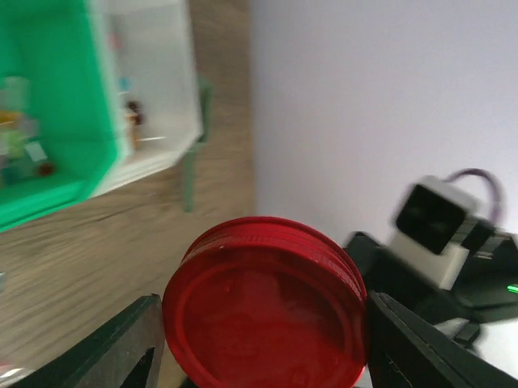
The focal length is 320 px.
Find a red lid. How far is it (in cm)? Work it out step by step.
Position in the image: (265, 297)
Endpoints: (163, 302), (363, 302)
Size in the image = 363 - 163 = 200 px
Physical size: about 5.5 cm
Depth = focal length * physical size / size in the image = 320 * 5.5 / 200 = 8.8 cm
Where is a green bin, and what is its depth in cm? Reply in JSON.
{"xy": [47, 40], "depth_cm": 23.5}
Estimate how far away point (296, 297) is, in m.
0.084
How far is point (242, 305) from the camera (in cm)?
8.7
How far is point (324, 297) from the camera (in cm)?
8.3
